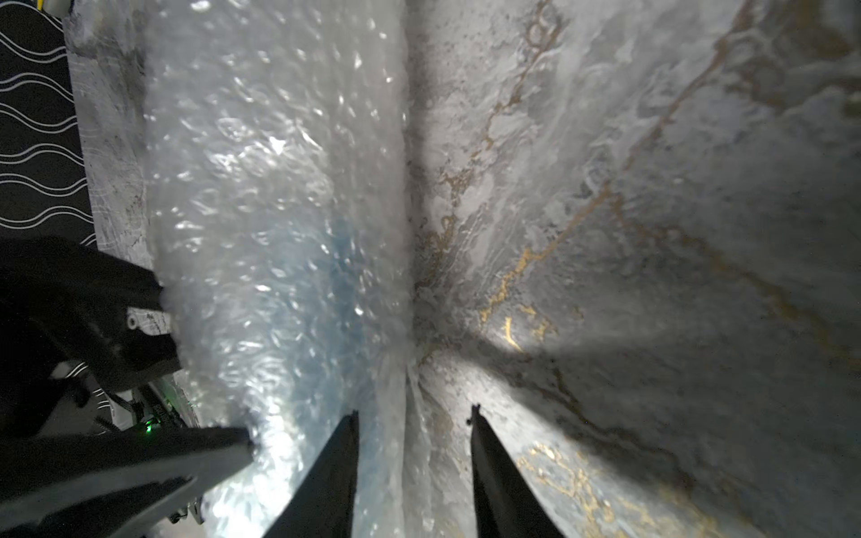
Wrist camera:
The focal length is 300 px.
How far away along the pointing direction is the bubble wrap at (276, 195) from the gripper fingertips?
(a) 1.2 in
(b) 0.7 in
a
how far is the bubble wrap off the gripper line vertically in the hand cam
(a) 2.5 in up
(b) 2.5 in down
a
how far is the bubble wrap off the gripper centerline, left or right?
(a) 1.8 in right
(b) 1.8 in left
b
